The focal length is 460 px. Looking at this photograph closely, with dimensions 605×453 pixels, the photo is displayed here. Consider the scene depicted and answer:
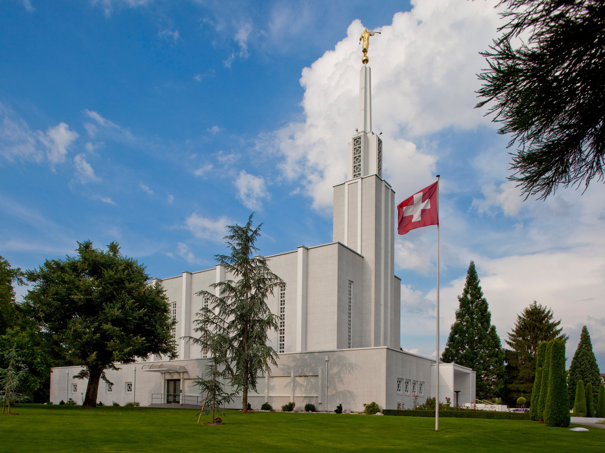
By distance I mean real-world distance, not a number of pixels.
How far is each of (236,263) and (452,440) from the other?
1850 centimetres

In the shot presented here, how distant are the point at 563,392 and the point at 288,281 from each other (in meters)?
25.1

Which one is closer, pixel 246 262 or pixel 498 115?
pixel 498 115

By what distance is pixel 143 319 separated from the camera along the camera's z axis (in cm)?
3419

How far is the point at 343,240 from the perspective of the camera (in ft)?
154

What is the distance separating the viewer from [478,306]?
57822 mm

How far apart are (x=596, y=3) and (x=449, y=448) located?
1349cm

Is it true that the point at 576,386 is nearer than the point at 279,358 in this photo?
No

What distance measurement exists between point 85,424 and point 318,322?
80.7ft

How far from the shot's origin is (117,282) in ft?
110

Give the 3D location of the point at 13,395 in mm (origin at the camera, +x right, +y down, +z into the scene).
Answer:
(-15588, 9122, 24348)

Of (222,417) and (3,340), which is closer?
(222,417)

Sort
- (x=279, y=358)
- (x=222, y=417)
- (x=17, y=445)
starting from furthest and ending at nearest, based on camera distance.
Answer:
(x=279, y=358) > (x=222, y=417) > (x=17, y=445)

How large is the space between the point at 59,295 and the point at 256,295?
13.7 meters

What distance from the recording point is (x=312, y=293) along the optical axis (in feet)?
139

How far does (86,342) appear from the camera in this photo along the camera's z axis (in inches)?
1221

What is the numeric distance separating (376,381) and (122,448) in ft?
79.8

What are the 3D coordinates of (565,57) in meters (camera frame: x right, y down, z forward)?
(3.65, -2.36, 6.51)

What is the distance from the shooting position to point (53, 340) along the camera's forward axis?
103 feet

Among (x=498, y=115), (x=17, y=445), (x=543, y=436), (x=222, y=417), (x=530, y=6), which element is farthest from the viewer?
(x=222, y=417)

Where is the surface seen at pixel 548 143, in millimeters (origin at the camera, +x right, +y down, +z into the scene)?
(4084, -1386, 7764)

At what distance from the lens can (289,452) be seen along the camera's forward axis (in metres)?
13.3

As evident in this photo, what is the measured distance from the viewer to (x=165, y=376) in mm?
46267
